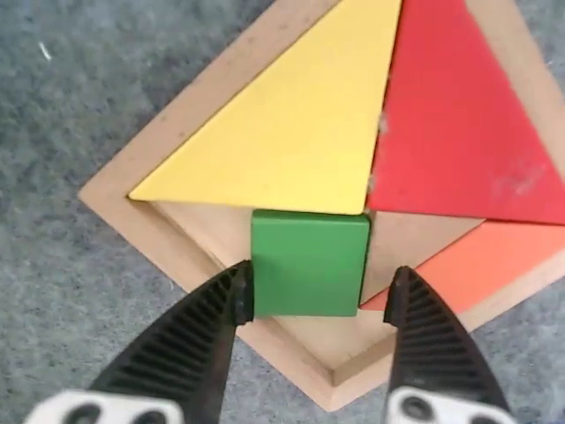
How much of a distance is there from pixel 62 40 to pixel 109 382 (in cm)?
8.7

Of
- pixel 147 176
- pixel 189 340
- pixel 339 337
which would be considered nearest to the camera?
pixel 189 340

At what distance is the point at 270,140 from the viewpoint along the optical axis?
10.9 centimetres

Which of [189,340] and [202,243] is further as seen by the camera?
[202,243]

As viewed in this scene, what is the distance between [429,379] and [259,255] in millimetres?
60

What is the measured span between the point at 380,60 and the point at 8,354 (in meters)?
0.165

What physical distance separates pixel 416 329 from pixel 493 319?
0.072 metres

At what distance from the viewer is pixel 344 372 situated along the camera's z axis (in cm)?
14.9

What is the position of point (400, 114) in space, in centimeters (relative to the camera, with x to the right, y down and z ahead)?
(2.9, -2.6, 10.8)

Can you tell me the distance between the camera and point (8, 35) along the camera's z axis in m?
0.105

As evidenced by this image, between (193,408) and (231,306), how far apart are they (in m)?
0.031

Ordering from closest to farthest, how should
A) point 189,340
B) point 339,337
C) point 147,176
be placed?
point 189,340 → point 147,176 → point 339,337

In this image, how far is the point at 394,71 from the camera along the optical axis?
0.103 metres

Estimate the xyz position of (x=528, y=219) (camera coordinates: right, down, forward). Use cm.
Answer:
(7.3, 0.2, 12.2)

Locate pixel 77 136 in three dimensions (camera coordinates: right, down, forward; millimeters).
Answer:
(-62, -22, 116)

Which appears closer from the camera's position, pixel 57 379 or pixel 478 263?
pixel 478 263

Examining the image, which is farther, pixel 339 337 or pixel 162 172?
pixel 339 337

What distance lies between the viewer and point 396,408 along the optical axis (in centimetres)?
7.4

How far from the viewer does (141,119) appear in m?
0.115

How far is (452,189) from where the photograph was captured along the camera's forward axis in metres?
0.117

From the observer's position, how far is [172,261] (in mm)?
124

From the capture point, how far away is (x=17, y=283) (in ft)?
0.446
